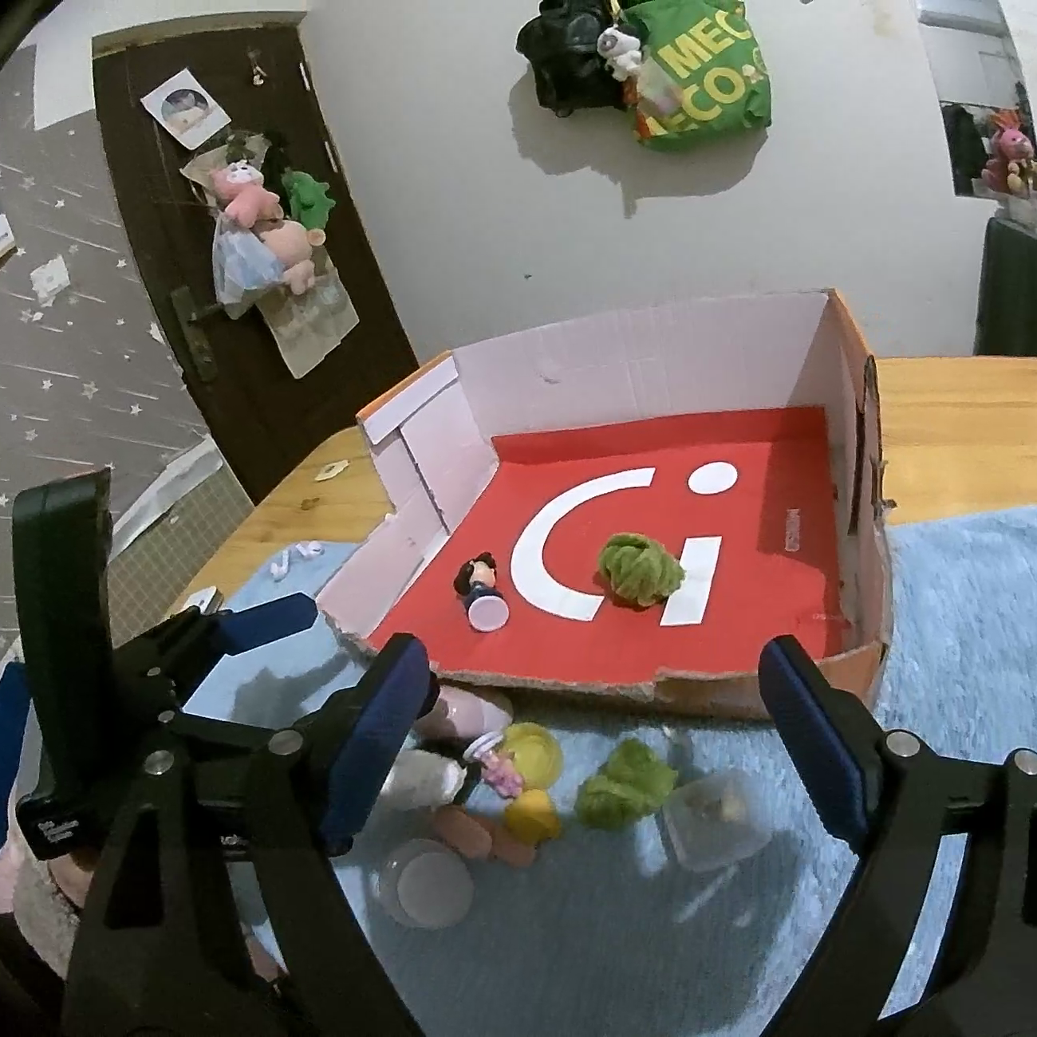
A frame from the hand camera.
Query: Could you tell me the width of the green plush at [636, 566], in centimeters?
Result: The green plush at [636, 566] measures 4.0 cm across.
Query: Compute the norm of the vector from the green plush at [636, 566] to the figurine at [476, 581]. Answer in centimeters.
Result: The estimated distance from the figurine at [476, 581] to the green plush at [636, 566] is 9.0 cm.
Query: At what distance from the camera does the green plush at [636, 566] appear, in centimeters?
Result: The green plush at [636, 566] appears at a camera distance of 23.0 cm.
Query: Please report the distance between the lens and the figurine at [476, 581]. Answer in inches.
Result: From where the picture was taken, the figurine at [476, 581] is about 10.3 in away.
